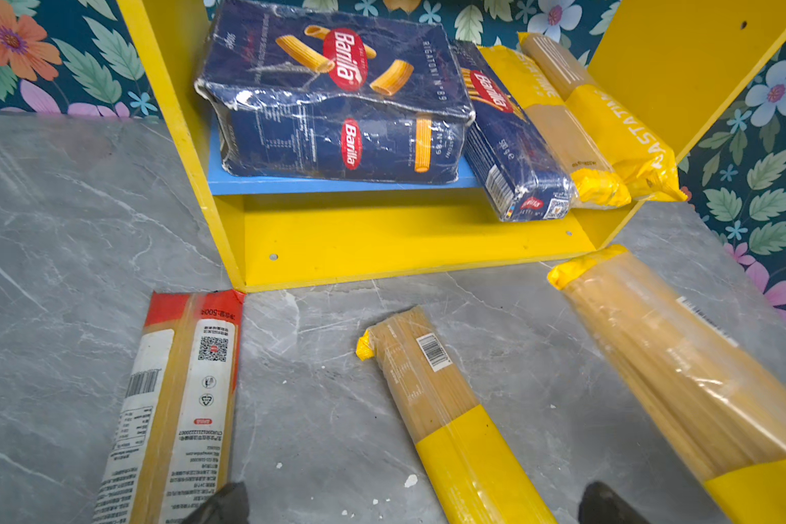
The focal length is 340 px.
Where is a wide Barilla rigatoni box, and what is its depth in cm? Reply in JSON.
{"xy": [336, 93], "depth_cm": 24.3}
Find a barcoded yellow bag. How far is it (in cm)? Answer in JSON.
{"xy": [639, 155], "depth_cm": 33.9}
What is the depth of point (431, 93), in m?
0.285
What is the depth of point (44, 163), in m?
0.435
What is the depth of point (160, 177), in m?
0.456
